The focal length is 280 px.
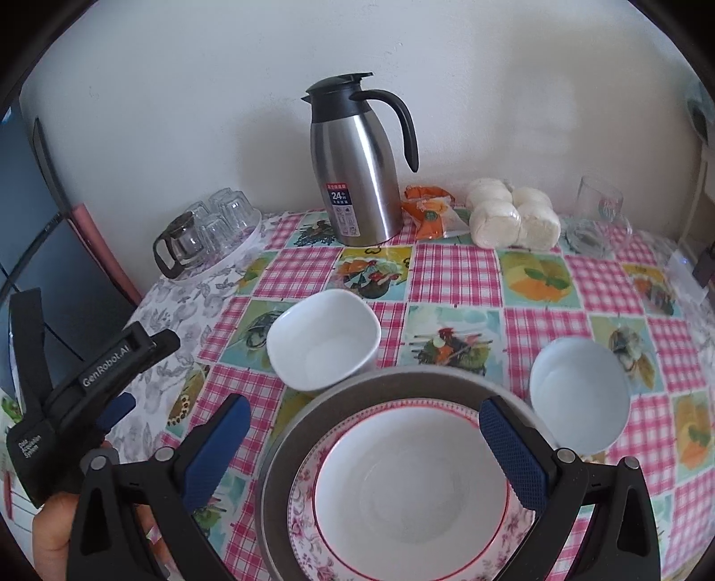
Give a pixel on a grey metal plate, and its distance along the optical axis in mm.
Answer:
(313, 416), 213 mm

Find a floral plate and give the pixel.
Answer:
(514, 536)

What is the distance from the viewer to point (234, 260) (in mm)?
512

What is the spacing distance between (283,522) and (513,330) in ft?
0.992

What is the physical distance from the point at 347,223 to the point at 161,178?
2.220 feet

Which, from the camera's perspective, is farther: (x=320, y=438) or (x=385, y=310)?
(x=385, y=310)

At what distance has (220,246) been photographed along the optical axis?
50.5cm

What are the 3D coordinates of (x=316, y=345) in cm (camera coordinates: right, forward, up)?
(-5.6, 32.6, -3.7)

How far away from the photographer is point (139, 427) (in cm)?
29.4

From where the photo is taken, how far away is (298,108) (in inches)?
16.54

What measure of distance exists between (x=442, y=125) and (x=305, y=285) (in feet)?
1.237

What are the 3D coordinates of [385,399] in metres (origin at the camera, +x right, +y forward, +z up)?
(0.018, 0.214, -0.068)

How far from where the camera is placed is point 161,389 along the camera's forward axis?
0.334 metres

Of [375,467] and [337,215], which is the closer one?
[375,467]

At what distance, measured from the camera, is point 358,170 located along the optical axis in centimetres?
35.1

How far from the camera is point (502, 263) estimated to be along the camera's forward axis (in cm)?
35.2

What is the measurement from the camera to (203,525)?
196 mm

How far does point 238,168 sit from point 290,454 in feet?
2.086

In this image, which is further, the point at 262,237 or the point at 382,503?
the point at 262,237
